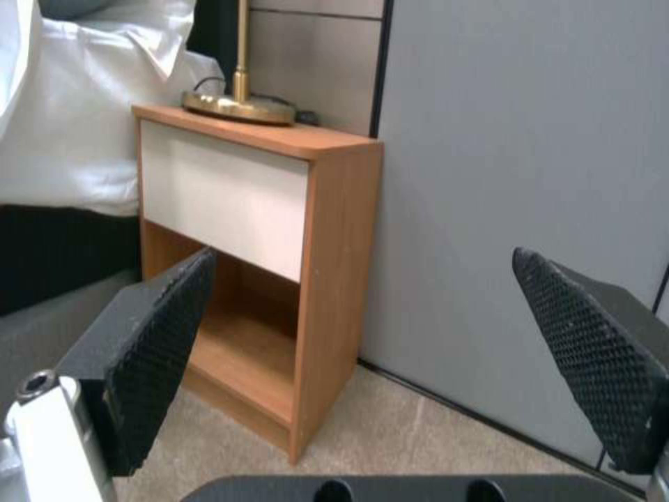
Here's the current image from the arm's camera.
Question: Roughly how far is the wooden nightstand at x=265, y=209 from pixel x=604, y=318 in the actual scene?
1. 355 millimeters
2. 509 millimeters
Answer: 2.

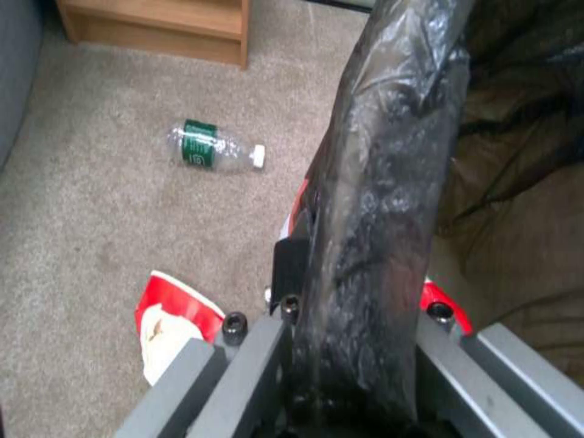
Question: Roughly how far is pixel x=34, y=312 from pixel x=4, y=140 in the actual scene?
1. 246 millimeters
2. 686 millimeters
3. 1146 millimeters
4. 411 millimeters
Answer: 1.

